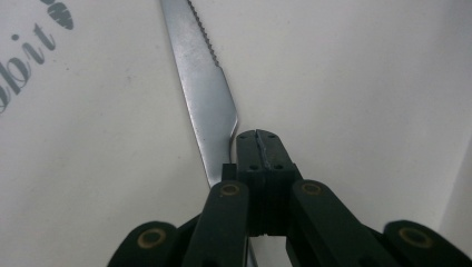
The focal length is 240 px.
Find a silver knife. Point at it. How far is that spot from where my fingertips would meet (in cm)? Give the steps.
Where the fingertips would meet: at (256, 149), depth ≈ 11.4 cm
Silver knife: at (208, 99), depth ≈ 11.5 cm
Ahead = object depth - fingertip depth = 11.5 - 11.4 = 0.1 cm
Right of the fingertips ≈ -2.3 cm
Down from the fingertips ≈ -2.4 cm
Straight-line distance = √(ahead² + right² + down²) = √(0.1² + (-2.3)² + (-2.4)²) = 3.3 cm
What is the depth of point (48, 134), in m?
0.103
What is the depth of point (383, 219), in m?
0.117
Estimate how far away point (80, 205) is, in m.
0.101
